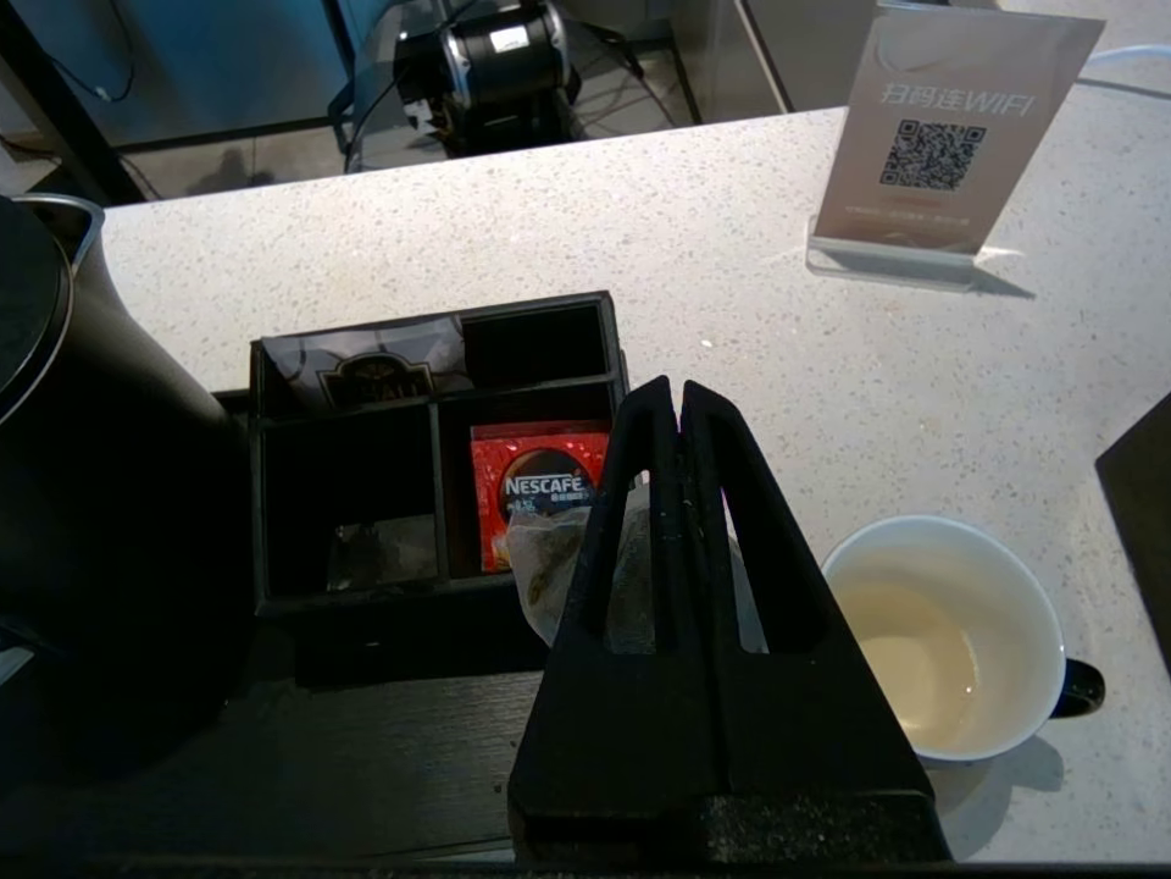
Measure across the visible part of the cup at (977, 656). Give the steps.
True size ≈ 8.8 cm
Edges: (904, 517), (1023, 742)
Apparent size = sqrt((1023 - 904)^2 + (742 - 517)^2) = 255 px
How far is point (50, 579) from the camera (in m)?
0.307
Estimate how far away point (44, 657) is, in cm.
37.4
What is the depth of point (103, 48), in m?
1.462
